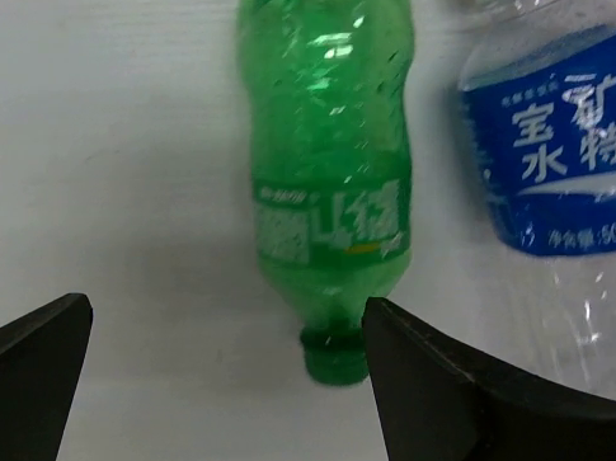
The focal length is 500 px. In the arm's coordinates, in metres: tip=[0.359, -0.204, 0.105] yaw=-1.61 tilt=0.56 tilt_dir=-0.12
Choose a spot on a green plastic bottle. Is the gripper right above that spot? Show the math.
Green plastic bottle: at (325, 46)
Going straight down, the gripper lands at: (222, 227)
Offset right in the image ≈ 0.034 m
Offset up in the image ≈ 0.075 m
Image right, in the arm's axes = (cos(yaw), sin(yaw)) = (cos(-1.61), sin(-1.61)) = (-0.039, -0.999)
Image up, in the arm's axes = (-sin(yaw), cos(yaw)) = (0.999, -0.039)
Move = offset right × image right + offset up × image up = 0.034 × (-0.039, -0.999) + 0.075 × (0.999, -0.039) = (0.074, -0.037) m
New position = tip + move = (0.359, -0.204) + (0.074, -0.037) = (0.433, -0.241) m
Length of the move = √(0.074² + (-0.037)²) = 0.083 m
Lined up (within 0.02 m)? 0.083 ≥ 0.02, so no
